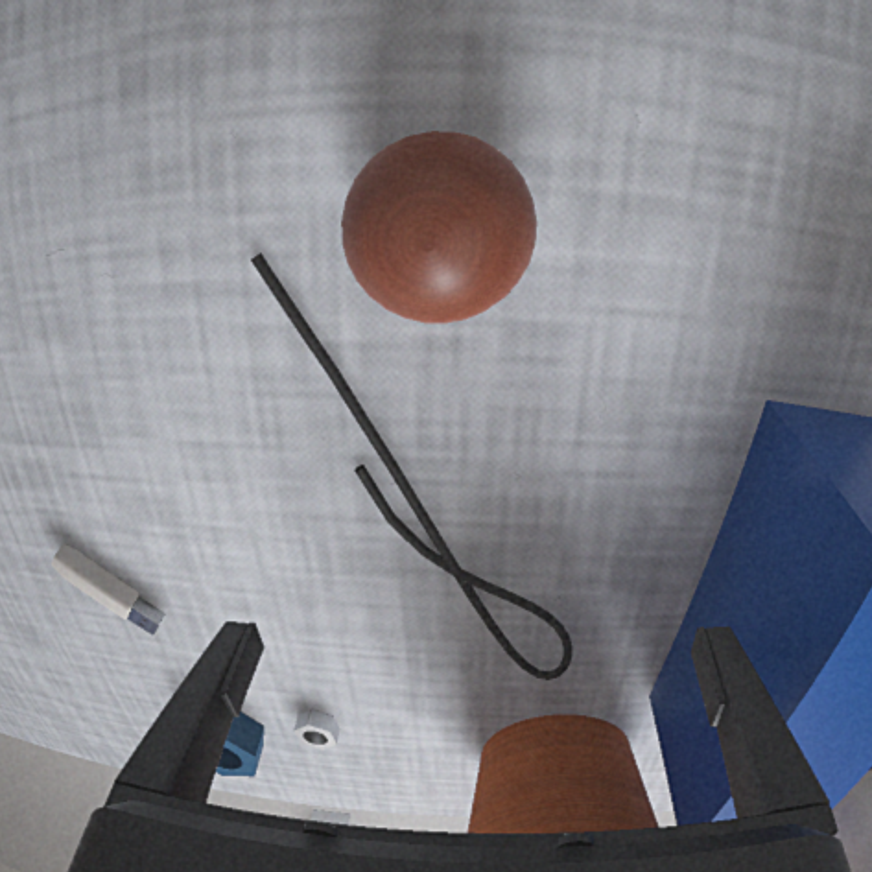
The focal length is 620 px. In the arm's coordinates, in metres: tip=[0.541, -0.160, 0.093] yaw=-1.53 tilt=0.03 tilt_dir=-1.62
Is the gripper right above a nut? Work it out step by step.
Nut: pixel (318, 723)
Going straight down, the gripper lands at: (478, 478)
Error right in the image ≈ -0.070 m
Error up in the image ≈ -0.110 m
Image right, in the arm's axes = (cos(yaw), sin(yaw)) = (cos(-1.53), sin(-1.53)) = (0.041, -0.999)
Image up, in the arm's axes = (-sin(yaw), cos(yaw)) = (0.999, 0.041)
Move = error right * image right + error up * image up = -0.070 * (0.041, -0.999) + (-0.110) * (0.999, 0.041) = (-0.113, 0.065) m
Goal = tip + move = (0.541, -0.160) + (-0.113, 0.065) = (0.428, -0.095) m
Length of the move = sqrt((-0.113)^2 + 0.065^2) = 0.130 m
Lined up (within 0.02 m)? 0.130 >= 0.02, so no
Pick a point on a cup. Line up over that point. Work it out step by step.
Cup: pixel (559, 778)
Going straight down, the gripper lands at: (478, 478)
Error right in the image ≈ 0.024 m
Error up in the image ≈ -0.107 m
Image right, in the arm's axes = (cos(yaw), sin(yaw)) = (cos(-1.53), sin(-1.53)) = (0.041, -0.999)
Image up, in the arm's axes = (-sin(yaw), cos(yaw)) = (0.999, 0.041)
Move = error right * image right + error up * image up = 0.024 * (0.041, -0.999) + (-0.107) * (0.999, 0.041) = (-0.106, -0.028) m
Goal = tip + move = (0.541, -0.160) + (-0.106, -0.028) = (0.435, -0.188) m
Length of the move = sqrt((-0.106)^2 + (-0.028)^2) = 0.110 m
Already lined up (within 0.02 m)? 0.110 >= 0.02, so no
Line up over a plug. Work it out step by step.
Plug: pixel (106, 589)
Going straight down, the gripper lands at: (478, 478)
Error right in the image ≈ -0.136 m
Error up in the image ≈ -0.039 m
Image right, in the arm's axes = (cos(yaw), sin(yaw)) = (cos(-1.53), sin(-1.53)) = (0.041, -0.999)
Image up, in the arm's axes = (-sin(yaw), cos(yaw)) = (0.999, 0.041)
Move = error right * image right + error up * image up = -0.136 * (0.041, -0.999) + (-0.039) * (0.999, 0.041) = (-0.045, 0.134) m
Goal = tip + move = (0.541, -0.160) + (-0.045, 0.134) = (0.496, -0.026) m
Length of the move = sqrt((-0.045)^2 + 0.134^2) = 0.141 m
Already lined up (within 0.02 m)? 0.141 >= 0.02, so no
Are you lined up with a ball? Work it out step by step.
Ball: pixel (439, 227)
Going straight down, the gripper lands at: (478, 478)
Error right in the image ≈ -0.003 m
Error up in the image ≈ 0.077 m
Image right, in the arm's axes = (cos(yaw), sin(yaw)) = (cos(-1.53), sin(-1.53)) = (0.041, -0.999)
Image up, in the arm's axes = (-sin(yaw), cos(yaw)) = (0.999, 0.041)
Move = error right * image right + error up * image up = -0.003 * (0.041, -0.999) + 0.077 * (0.999, 0.041) = (0.077, 0.006) m
Goal = tip + move = (0.541, -0.160) + (0.077, 0.006) = (0.618, -0.154) m
Length of the move = sqrt(0.077^2 + 0.006^2) = 0.077 m
Lined up (within 0.02 m)? 0.077 >= 0.02, so no
